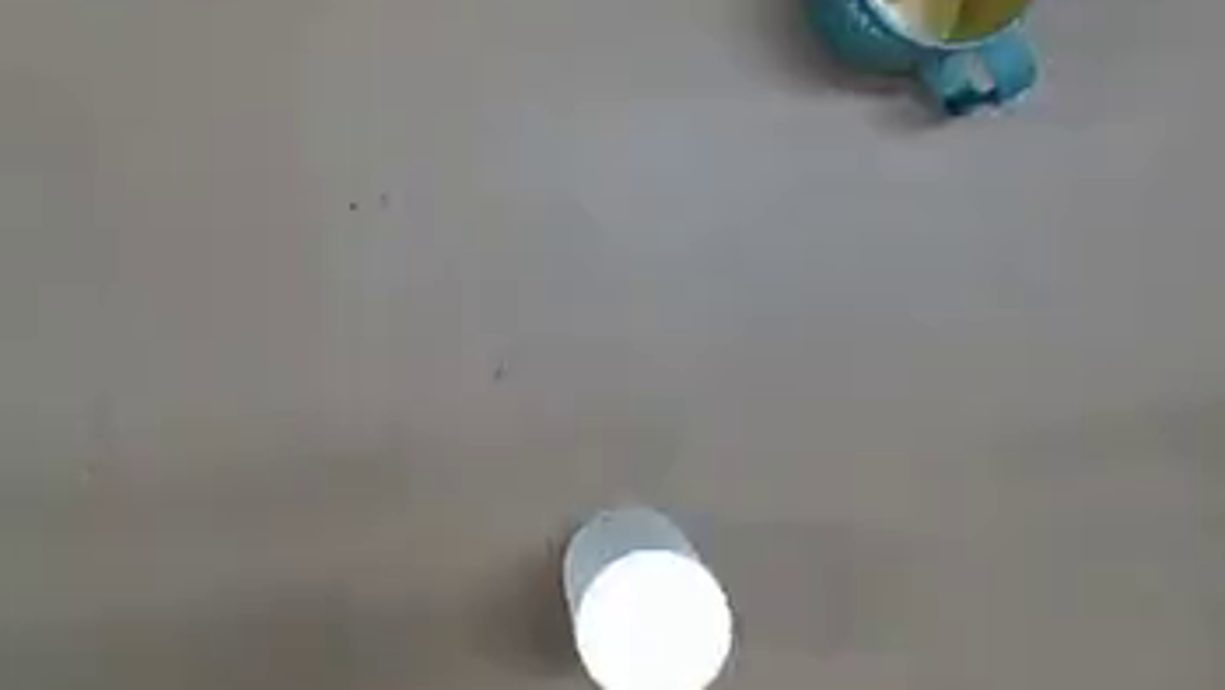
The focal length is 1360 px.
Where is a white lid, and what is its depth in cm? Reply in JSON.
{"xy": [656, 628], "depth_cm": 49.1}
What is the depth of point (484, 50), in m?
0.609
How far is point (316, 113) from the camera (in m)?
0.606
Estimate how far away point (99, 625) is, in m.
0.606
